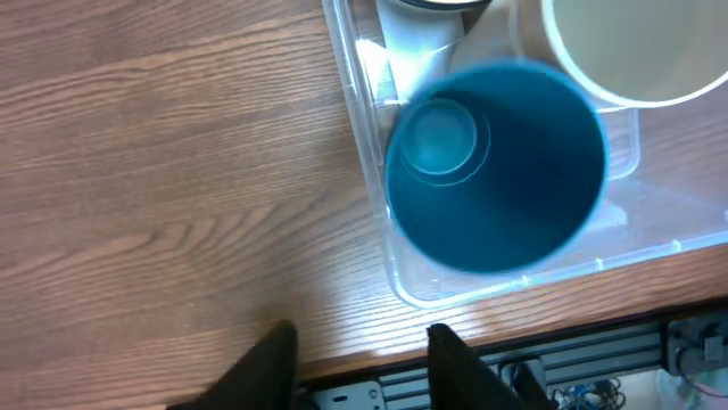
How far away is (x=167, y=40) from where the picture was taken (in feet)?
1.084

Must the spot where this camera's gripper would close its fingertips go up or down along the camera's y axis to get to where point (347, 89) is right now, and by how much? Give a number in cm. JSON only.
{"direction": "up", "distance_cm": 10.1}

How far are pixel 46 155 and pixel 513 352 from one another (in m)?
0.514

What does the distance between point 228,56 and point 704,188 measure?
48.2 centimetres

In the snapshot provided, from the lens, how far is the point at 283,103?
0.345 m

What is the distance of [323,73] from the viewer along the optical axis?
0.339 meters

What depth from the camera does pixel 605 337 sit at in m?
0.392

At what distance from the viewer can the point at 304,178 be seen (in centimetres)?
36.3

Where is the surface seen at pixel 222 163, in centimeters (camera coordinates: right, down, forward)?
(-13.9, -4.1, 35.8)

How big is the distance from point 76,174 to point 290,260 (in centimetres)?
22.5

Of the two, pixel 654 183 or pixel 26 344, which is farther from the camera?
pixel 26 344

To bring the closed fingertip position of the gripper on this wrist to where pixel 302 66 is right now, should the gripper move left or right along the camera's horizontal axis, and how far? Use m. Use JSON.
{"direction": "left", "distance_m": 0.057}

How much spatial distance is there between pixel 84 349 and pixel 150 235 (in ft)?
0.533

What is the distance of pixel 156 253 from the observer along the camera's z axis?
38.0 centimetres

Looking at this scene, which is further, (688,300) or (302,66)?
(688,300)

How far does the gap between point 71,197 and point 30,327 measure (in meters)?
0.162

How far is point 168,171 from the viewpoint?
14.15 inches

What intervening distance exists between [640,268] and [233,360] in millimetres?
454

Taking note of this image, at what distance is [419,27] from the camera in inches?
12.76

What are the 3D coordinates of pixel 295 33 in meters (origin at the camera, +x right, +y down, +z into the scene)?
(-0.063, -0.155, 0.330)

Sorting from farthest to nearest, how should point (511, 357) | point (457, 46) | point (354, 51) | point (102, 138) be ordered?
point (511, 357), point (102, 138), point (457, 46), point (354, 51)

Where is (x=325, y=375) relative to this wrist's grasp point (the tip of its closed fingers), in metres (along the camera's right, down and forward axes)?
(-0.044, 0.158, 0.323)

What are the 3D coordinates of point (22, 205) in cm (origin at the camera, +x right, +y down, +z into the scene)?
(-34.4, 0.0, 36.6)

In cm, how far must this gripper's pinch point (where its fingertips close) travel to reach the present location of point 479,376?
3.6

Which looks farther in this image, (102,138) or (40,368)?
(40,368)

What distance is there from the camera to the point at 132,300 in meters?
0.393

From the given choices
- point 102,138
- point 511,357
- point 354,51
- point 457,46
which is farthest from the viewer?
point 511,357
